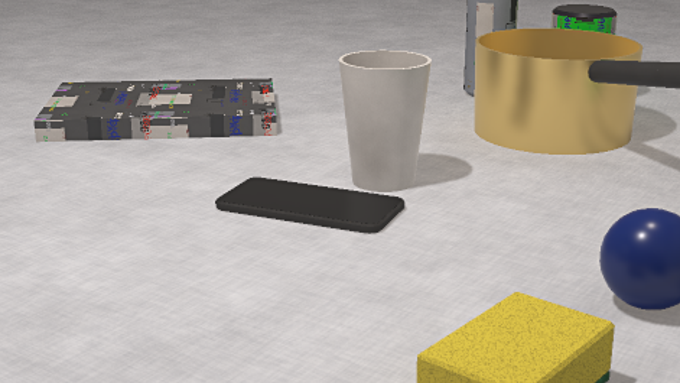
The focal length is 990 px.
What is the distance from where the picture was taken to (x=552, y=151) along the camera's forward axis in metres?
0.966

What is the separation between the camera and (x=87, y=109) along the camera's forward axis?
104.4 cm

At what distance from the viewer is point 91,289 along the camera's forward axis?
68.0cm

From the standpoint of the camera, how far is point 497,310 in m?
0.565

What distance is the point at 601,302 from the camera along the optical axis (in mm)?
656

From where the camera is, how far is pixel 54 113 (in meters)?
1.028

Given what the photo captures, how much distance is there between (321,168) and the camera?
92.8 cm

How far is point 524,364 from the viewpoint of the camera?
19.90 inches

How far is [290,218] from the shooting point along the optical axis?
0.796 metres
